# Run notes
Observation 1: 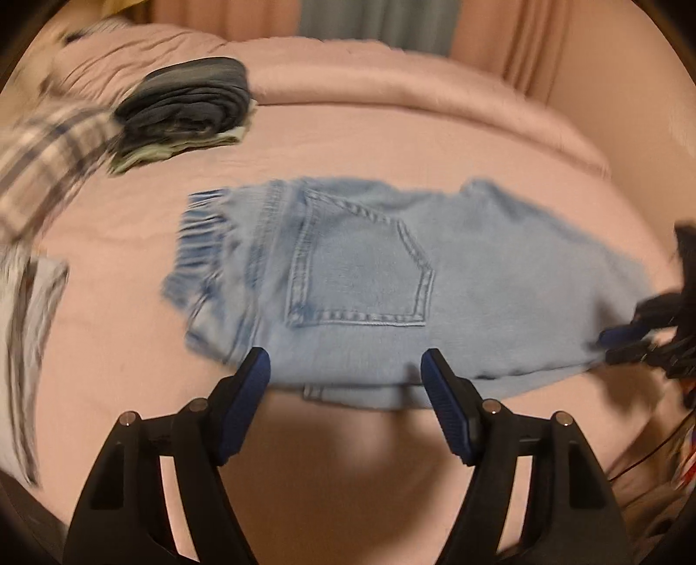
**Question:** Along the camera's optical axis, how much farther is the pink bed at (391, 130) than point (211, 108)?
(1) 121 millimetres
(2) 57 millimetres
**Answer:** 1

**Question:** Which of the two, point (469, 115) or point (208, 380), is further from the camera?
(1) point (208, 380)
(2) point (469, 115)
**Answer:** 2

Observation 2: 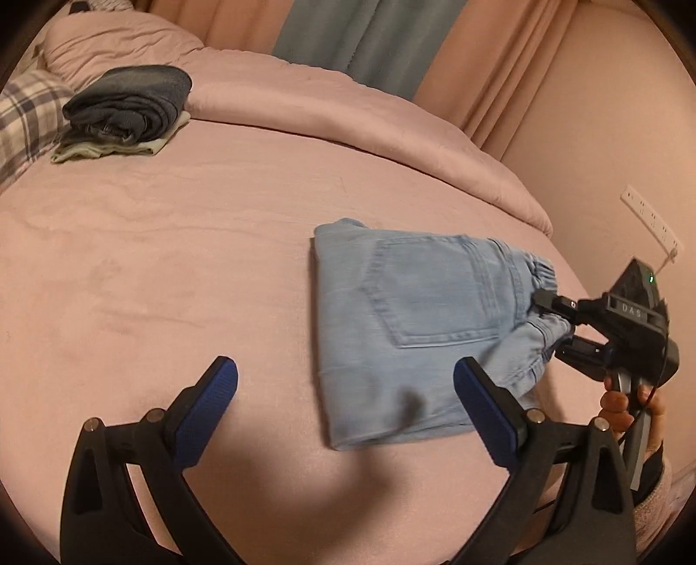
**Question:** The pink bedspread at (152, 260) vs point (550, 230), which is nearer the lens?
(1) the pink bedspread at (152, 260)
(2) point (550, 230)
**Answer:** 1

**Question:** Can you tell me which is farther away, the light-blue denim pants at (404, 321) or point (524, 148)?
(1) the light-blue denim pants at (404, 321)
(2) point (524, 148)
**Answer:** 2

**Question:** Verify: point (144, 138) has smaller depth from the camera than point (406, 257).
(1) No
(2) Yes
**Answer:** 1

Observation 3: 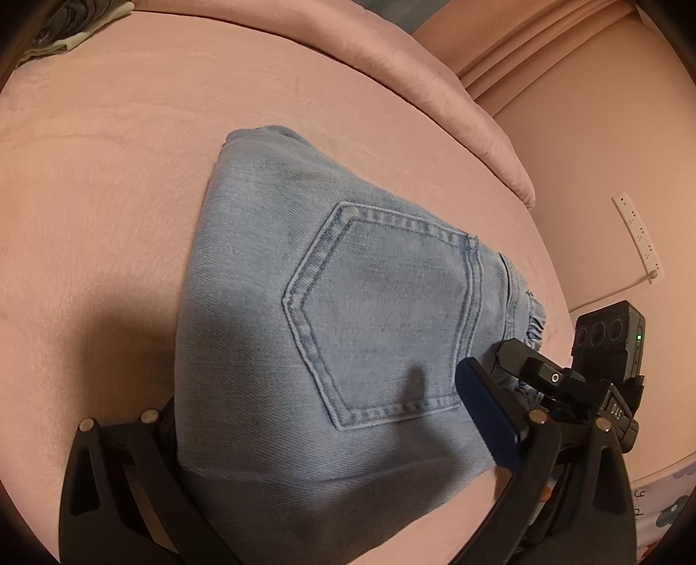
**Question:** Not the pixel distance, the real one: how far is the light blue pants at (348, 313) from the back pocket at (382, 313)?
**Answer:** 18 millimetres.

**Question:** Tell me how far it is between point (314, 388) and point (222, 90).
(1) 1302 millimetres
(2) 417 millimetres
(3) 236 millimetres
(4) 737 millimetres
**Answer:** 3

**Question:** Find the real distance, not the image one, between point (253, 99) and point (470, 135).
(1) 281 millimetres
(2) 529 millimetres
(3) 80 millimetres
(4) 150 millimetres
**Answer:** 2

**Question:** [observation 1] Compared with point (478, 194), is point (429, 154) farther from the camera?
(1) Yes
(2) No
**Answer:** 1

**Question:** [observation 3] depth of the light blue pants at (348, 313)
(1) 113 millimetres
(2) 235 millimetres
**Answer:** 1

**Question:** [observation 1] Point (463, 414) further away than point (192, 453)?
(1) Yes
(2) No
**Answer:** 1

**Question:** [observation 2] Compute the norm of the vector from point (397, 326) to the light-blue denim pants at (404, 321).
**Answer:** 6 millimetres.

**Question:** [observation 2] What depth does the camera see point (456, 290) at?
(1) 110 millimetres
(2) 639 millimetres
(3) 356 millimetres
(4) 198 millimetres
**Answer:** 4

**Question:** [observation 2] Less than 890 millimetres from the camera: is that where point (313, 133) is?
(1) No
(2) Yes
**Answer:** 2

